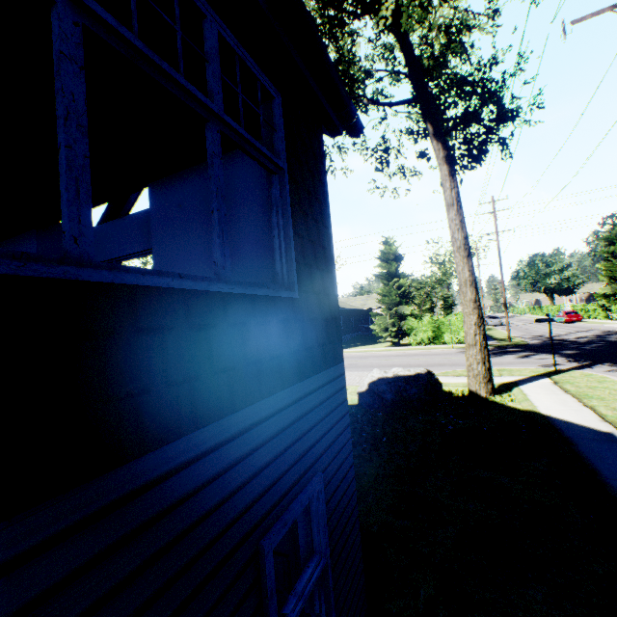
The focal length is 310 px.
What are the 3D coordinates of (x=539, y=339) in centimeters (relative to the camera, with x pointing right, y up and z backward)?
(1916, -260, -2559)

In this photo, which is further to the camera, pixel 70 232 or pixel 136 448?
pixel 136 448

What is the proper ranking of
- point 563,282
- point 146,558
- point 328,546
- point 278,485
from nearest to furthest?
1. point 146,558
2. point 278,485
3. point 328,546
4. point 563,282

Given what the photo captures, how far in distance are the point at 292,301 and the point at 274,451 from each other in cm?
130

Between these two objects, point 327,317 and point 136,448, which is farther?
point 327,317

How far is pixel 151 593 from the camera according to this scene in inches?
55.4

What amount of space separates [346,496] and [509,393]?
960cm

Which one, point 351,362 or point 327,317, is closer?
point 327,317

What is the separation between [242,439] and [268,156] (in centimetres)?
236

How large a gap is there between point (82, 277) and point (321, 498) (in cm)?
281

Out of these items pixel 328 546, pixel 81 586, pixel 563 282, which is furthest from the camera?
pixel 563 282

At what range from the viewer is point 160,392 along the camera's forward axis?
5.09 ft

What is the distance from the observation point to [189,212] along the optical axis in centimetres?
500

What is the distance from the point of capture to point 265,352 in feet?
7.99

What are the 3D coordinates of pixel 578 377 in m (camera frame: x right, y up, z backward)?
(10.24, -2.61, -11.69)

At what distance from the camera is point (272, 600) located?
2119 millimetres

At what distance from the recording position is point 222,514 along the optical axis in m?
1.85

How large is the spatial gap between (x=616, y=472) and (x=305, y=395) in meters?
5.96

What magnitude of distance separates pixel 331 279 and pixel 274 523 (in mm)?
2635

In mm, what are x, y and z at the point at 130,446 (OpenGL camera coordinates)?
(-800, -622, -1387)

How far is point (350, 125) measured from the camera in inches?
169

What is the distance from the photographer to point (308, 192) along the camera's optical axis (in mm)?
3545

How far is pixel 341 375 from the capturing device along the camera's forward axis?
395 centimetres
